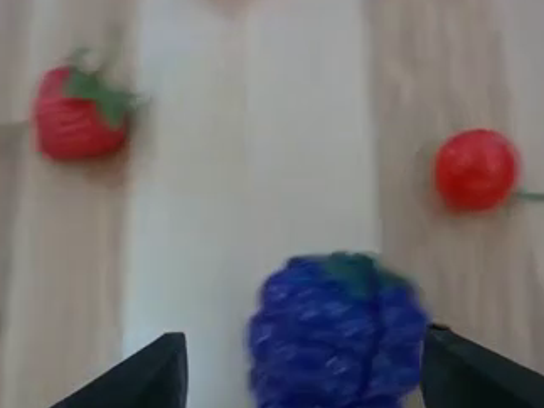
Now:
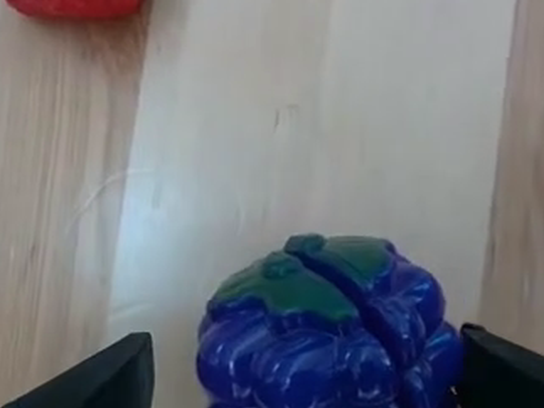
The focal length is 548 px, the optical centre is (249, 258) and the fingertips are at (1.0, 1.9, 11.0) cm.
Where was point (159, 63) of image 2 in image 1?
[142, 174]
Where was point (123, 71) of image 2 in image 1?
[117, 186]
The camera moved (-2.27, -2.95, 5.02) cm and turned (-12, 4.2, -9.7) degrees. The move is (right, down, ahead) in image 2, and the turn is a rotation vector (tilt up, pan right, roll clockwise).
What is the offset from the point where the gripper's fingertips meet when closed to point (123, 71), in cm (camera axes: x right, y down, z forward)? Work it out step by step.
In image 1: (117, 186)
Lens distortion: small
With the camera's turn undone = (117, 186) rotated by (12, -4.2, 9.7) degrees = (90, 35)
Parallax in y = 35 - 71 = -36 px
Pixels from centre = 35 - 258 = -223 px
Depth = (focal length * move down - pixels from centre * move ahead) / parallax = (548 * (-2.95) - (-223) * 5.02) / (-36) = (-1616.6 - (-1119.46)) / (-36) = -497.14 / (-36) = 13.8 cm
Right of the camera = (x - centre x) * depth / focal length = (123 - 249) * 13.8 / 548 = -3.2 cm
Down from the camera = (y - centre y) * depth / focal length = (71 - 258) * 13.8 / 548 = -4.7 cm
Offset = (right, down, depth) - fingertips = (-3.2, -4.7, 13.8) - (1.0, 1.9, 11.0) = (-4.2, -6.6, 2.8) cm
Is that point where the fingertips would close? no
